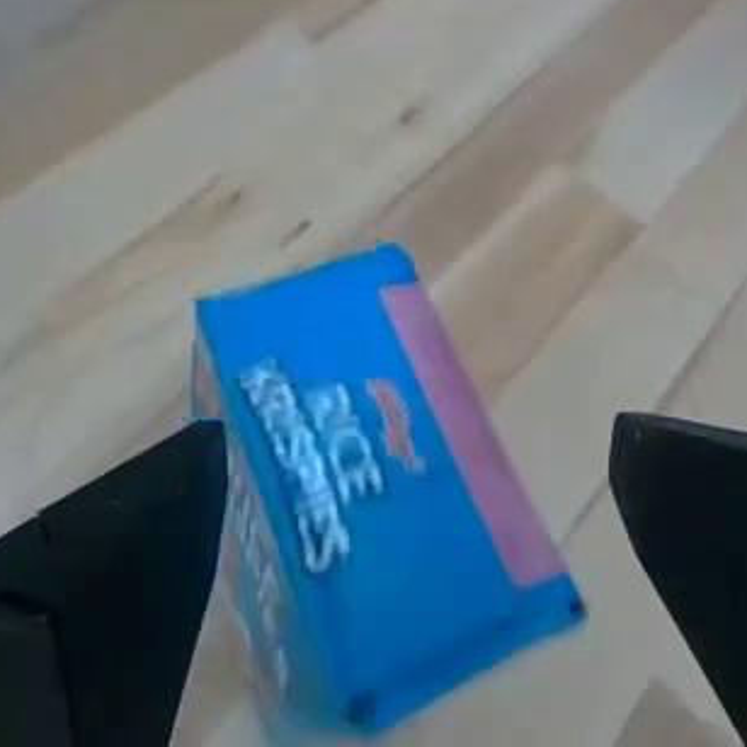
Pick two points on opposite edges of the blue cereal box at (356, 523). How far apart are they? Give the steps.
True size: about 7.0 cm
Edge pixels: (241, 292), (441, 693)
Apparent size = sqrt((441 - 241)^2 + (693 - 292)^2) = 448 px
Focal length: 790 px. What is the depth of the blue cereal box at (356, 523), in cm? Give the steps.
Depth = focal length * true size / apparent size = 790 * 7.0 / 448 = 12.3 cm
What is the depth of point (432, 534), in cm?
11.8
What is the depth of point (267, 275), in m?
0.283
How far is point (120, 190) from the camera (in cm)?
29.0
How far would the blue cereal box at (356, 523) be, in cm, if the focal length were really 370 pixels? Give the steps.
Depth = focal length * true size / apparent size = 370 * 7.0 / 448 = 5.8 cm
